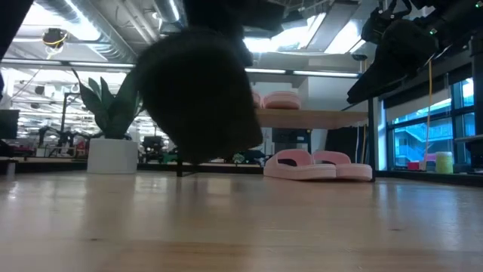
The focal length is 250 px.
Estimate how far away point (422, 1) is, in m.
0.355
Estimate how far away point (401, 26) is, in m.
0.302
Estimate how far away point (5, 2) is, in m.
0.338
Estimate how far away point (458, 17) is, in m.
0.335
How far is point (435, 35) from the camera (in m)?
0.343
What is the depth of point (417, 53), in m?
0.294
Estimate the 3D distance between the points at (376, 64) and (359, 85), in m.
0.035
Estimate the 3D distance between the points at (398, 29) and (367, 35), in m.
0.112
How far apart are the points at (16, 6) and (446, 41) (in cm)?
60.5
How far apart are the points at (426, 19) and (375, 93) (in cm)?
12.1
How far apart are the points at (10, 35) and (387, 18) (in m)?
0.550
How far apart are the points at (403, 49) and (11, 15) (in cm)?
53.4
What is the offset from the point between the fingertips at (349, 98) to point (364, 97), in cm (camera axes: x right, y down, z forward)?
3.2, -0.4, 1.5
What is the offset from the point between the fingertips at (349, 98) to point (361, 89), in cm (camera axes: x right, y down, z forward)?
0.2, -0.8, -3.6
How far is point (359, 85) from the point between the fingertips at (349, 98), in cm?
3.8
